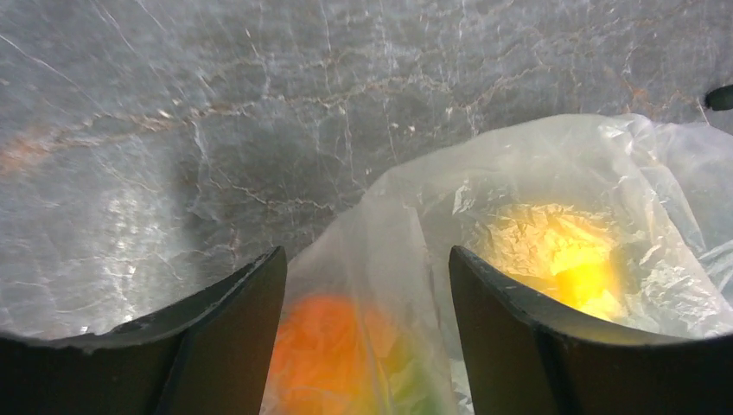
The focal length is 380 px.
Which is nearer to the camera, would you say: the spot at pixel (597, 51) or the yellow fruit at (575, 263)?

The yellow fruit at (575, 263).

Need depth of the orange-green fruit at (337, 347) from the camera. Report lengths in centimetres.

17.6 centimetres.

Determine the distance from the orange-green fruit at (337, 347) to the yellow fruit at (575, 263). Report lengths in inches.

5.5 inches.

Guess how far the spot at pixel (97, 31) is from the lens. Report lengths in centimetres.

14.4 centimetres.

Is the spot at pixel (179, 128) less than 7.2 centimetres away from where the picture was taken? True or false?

False.

